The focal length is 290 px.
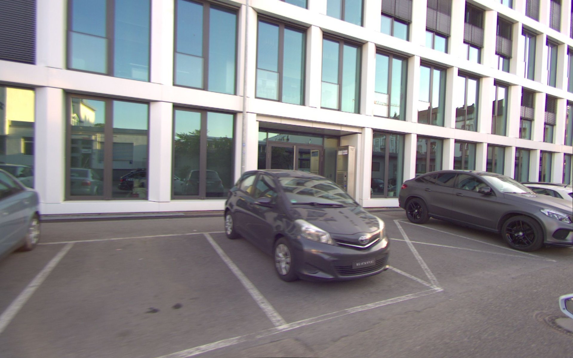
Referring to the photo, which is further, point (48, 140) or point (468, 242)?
point (48, 140)

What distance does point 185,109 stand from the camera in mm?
9404

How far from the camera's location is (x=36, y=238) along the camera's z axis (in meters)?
5.51

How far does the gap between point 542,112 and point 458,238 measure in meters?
18.0

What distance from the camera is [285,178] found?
508 cm

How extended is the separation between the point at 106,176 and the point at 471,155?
17237 millimetres

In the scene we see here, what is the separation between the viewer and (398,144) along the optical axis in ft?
45.6

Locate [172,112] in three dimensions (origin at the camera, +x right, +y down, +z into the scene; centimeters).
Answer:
(-368, -208, 927)

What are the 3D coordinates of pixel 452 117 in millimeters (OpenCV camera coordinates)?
(8251, -3061, 14756)

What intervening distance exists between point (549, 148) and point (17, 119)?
43300 millimetres

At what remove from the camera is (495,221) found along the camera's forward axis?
23.4 feet

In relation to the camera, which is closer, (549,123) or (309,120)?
(309,120)

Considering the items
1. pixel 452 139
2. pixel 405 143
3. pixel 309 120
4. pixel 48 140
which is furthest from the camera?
pixel 452 139

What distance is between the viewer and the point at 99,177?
8554 mm

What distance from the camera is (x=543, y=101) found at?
750 inches

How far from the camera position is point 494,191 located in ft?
23.5

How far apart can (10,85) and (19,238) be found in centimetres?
516

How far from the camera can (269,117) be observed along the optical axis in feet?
34.7

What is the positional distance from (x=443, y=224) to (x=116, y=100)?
10.4m

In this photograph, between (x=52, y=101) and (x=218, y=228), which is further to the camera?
(x=52, y=101)

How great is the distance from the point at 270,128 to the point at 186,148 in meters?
15.8

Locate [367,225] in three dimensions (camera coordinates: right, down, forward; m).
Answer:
(1.13, 0.61, 4.22)

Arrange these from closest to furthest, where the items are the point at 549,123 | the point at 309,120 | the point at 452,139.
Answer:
the point at 309,120, the point at 452,139, the point at 549,123
